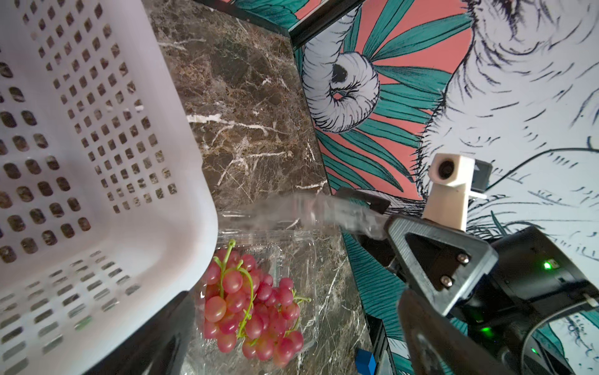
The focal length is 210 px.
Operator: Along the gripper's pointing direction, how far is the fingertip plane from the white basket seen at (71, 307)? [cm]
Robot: About 0.7 cm
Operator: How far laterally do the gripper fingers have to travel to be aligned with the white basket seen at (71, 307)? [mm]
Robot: 115 mm left
